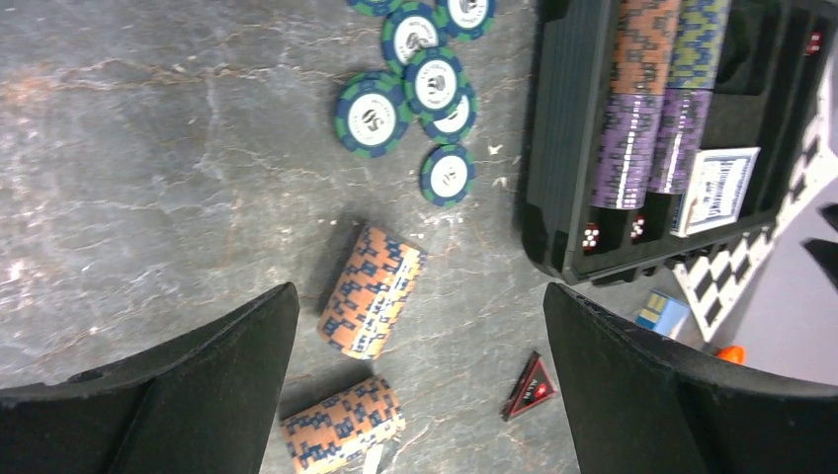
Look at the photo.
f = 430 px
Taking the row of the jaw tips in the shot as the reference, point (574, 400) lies below it.
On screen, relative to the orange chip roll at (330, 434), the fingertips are higher.
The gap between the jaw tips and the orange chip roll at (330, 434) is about 5.7 inches.
